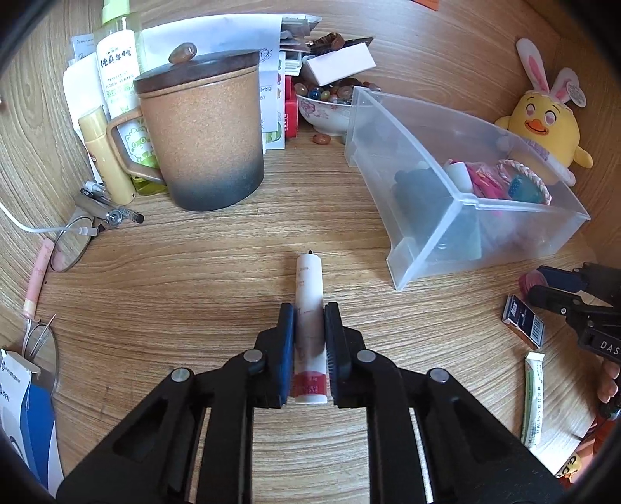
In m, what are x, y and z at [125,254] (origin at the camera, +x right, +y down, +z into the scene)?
(-0.146, 0.003, 0.146)

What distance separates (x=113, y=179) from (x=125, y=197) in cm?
2.6

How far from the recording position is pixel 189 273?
0.14 metres

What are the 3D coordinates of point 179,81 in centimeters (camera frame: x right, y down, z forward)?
(-7.0, -9.1, 9.0)

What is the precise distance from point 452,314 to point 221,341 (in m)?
0.14

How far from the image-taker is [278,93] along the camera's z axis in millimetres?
189

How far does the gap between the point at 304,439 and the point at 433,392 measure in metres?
0.07

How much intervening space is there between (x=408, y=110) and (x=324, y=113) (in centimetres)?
8.8

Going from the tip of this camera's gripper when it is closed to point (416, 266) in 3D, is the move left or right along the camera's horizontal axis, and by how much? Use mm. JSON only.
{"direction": "right", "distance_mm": 60}

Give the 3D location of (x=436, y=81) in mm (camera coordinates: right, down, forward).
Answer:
(198, -265, 264)

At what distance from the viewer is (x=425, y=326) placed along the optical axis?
0.13 m

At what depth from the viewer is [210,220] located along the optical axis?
17.2 centimetres

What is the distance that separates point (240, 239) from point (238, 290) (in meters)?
0.04

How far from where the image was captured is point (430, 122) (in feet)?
0.67

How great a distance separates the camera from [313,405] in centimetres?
10.1

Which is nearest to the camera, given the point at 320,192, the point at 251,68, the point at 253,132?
the point at 251,68

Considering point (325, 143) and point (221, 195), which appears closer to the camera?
point (221, 195)

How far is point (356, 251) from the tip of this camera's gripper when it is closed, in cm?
5.6

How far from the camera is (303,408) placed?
0.10 m

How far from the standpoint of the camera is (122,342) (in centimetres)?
10.7

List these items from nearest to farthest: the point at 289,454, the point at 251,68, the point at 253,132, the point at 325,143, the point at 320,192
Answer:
the point at 289,454 → the point at 251,68 → the point at 253,132 → the point at 320,192 → the point at 325,143

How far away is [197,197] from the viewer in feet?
0.52

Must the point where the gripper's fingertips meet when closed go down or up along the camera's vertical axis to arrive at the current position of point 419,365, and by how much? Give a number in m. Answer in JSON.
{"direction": "down", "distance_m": 0.031}

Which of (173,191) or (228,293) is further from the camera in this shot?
(173,191)

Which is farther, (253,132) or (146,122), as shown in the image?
(253,132)

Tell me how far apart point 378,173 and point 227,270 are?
127mm

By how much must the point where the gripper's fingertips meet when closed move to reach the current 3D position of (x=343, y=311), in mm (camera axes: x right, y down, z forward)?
(19, 1, 4)
